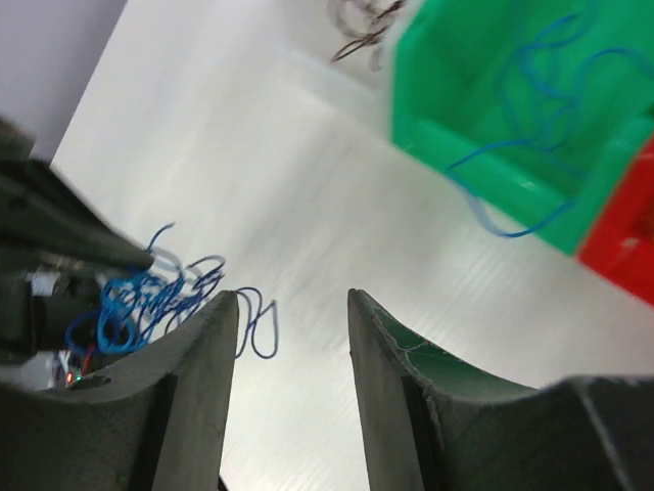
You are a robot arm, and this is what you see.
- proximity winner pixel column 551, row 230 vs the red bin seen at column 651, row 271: The red bin seen at column 651, row 271.
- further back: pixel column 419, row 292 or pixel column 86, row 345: Pixel column 86, row 345.
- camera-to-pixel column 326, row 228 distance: 33.2cm.
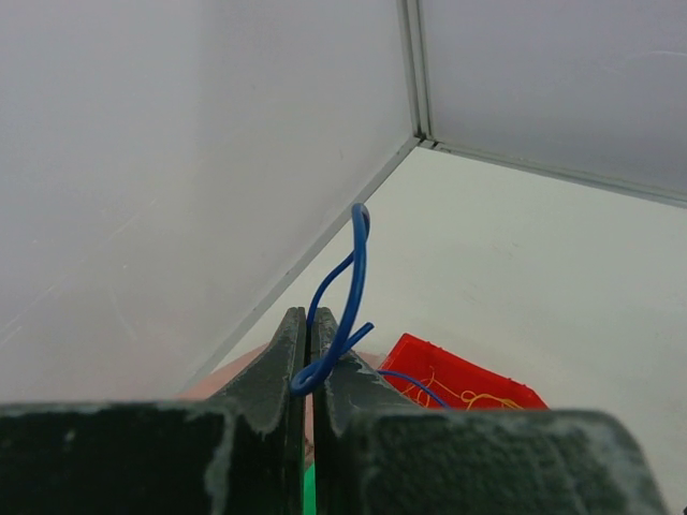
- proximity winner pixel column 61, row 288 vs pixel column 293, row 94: Pixel column 61, row 288.
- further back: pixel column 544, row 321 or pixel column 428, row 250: Pixel column 428, row 250.
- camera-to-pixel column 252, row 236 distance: 65.1cm.
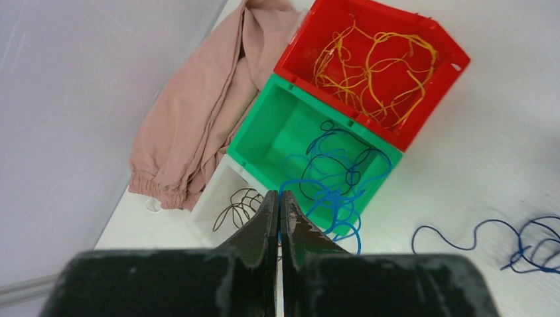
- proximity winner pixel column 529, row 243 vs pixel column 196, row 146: Pixel column 529, row 243.
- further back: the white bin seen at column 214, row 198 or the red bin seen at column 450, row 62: The white bin.
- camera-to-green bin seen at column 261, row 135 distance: 40.2cm.
